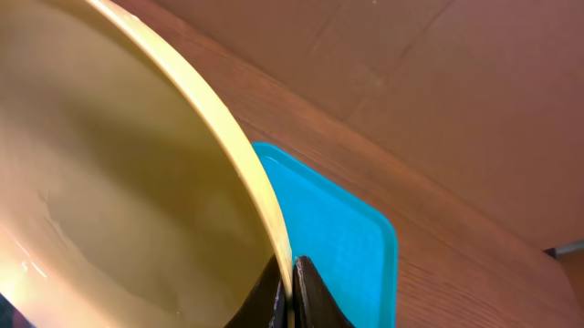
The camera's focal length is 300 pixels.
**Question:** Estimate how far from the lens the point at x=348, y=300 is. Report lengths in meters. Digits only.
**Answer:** 0.403

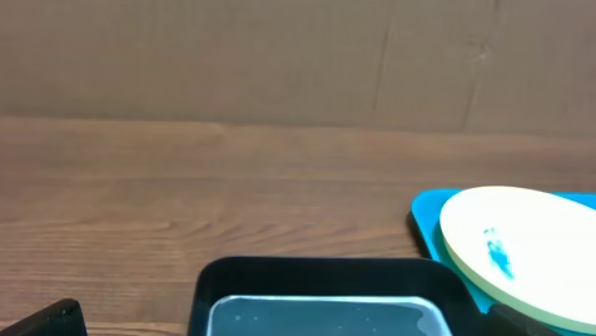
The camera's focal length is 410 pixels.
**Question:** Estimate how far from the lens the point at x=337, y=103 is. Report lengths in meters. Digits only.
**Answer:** 0.617

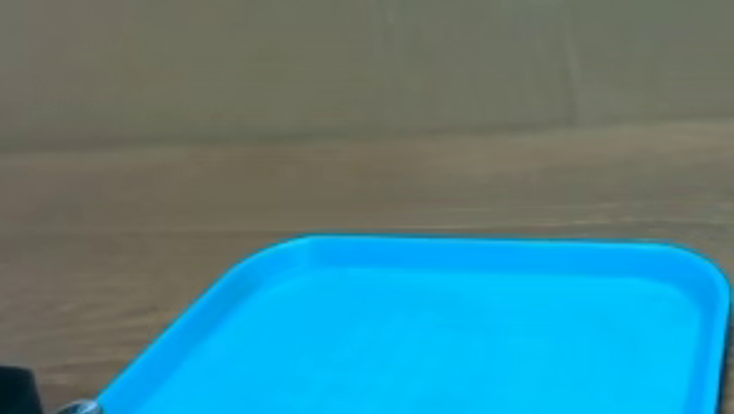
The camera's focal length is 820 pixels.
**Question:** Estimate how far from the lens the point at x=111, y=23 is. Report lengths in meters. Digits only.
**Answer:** 0.803

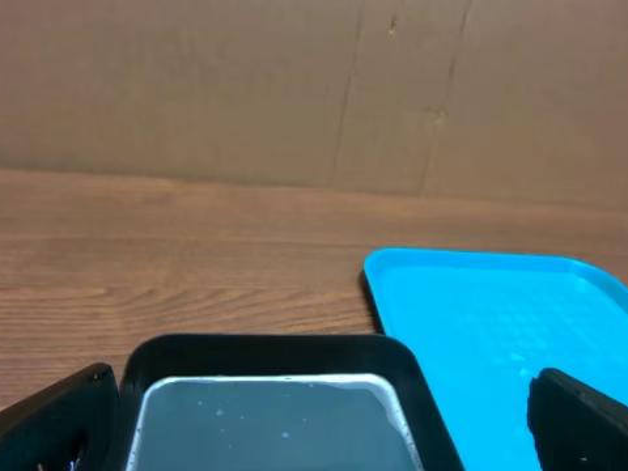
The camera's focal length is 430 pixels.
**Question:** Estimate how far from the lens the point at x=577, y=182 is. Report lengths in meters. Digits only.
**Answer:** 0.707

